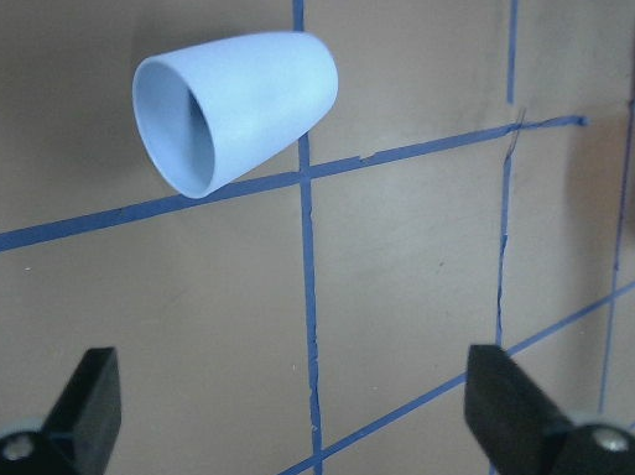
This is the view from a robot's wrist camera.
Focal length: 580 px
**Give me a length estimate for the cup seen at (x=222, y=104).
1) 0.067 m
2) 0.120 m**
2) 0.120 m

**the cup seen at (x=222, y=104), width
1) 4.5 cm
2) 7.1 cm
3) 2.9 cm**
2) 7.1 cm

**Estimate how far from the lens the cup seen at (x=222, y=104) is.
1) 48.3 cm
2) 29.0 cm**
2) 29.0 cm

